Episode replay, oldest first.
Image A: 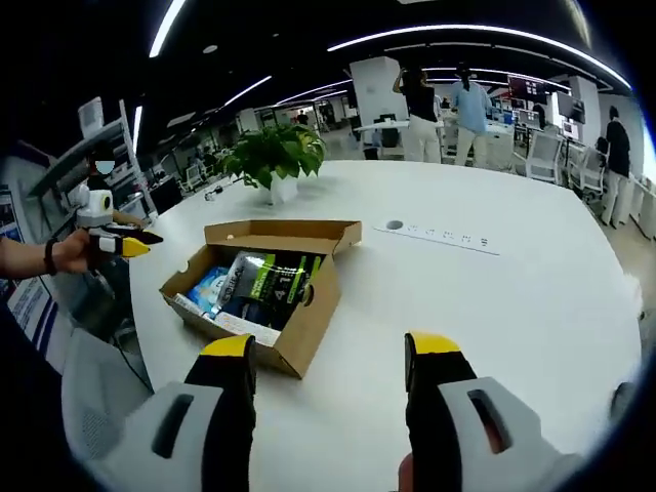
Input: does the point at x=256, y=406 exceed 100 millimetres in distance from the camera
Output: yes
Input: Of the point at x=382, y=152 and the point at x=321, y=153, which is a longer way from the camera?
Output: the point at x=382, y=152
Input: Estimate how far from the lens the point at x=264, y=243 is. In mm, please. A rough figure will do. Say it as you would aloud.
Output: four hundred three millimetres
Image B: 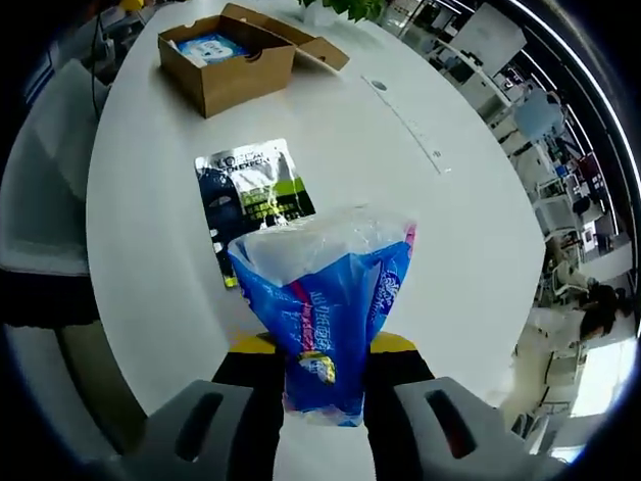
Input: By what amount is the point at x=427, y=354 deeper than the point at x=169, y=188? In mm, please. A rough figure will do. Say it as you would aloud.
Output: thirty-one millimetres
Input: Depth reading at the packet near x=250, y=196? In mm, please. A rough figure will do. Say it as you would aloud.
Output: two hundred twenty-seven millimetres
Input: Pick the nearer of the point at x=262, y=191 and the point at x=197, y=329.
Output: the point at x=197, y=329
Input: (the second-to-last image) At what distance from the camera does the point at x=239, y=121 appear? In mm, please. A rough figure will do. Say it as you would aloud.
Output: five thousand two hundred thirty-one millimetres
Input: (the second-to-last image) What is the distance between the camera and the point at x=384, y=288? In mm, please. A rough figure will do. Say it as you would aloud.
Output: three hundred thirty-eight millimetres
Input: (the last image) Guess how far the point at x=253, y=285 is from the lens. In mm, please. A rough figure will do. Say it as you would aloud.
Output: eighty-seven millimetres
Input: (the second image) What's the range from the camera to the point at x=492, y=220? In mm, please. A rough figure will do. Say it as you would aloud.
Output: three hundred seventy-one millimetres
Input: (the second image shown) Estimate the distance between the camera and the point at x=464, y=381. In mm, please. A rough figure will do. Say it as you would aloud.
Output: two hundred forty-one millimetres
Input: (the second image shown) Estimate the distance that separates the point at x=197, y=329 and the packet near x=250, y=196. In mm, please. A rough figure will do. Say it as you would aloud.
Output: one hundred fifty-four millimetres
